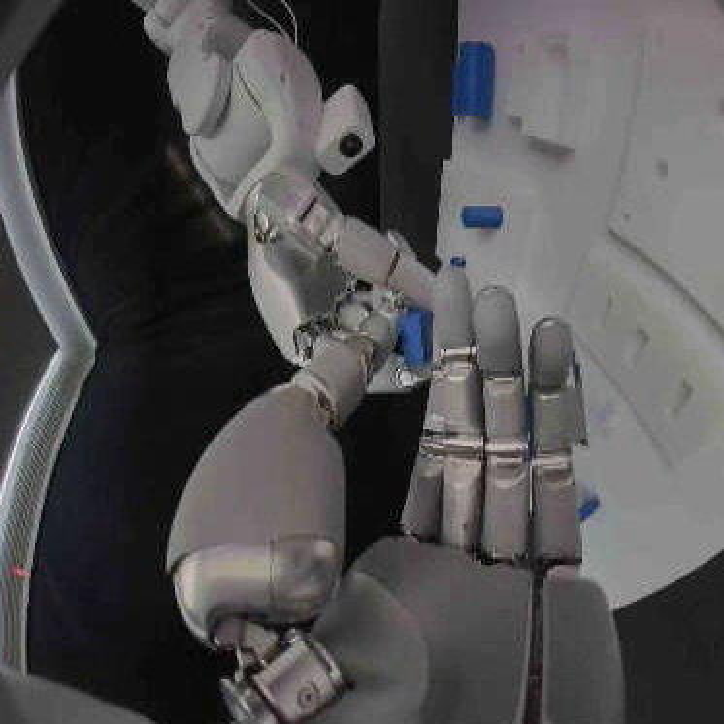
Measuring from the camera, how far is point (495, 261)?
0.718 feet

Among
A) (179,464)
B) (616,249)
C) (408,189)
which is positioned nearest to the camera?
(616,249)

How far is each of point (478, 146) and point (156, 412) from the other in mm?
1219

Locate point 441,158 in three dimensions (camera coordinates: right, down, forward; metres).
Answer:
(0.100, -0.221, 0.306)

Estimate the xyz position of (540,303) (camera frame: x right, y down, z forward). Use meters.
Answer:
(0.144, -0.041, 0.182)

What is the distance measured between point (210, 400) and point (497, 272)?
99.3 centimetres

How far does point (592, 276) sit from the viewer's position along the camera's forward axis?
0.125 meters

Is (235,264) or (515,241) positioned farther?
(235,264)

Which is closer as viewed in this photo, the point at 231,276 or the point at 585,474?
the point at 585,474

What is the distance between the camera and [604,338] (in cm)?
12.1

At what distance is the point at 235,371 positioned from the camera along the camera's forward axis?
979mm

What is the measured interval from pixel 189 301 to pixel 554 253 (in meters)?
1.554

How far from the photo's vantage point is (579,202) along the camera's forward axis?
12.5cm

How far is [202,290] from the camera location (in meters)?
1.261

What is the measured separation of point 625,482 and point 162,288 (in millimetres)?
1696

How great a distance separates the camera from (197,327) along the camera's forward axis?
1.172 metres

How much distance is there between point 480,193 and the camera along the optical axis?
0.721 ft

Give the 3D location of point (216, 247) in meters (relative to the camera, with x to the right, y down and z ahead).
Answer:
(-0.723, -0.457, 1.171)

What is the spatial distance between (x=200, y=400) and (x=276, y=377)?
12.57 inches

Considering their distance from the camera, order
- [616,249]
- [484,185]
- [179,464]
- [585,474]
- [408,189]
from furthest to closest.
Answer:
1. [179,464]
2. [408,189]
3. [484,185]
4. [585,474]
5. [616,249]

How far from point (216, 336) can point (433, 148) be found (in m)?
1.105

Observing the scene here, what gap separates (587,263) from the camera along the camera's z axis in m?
0.128

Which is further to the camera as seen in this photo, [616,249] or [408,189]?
[408,189]
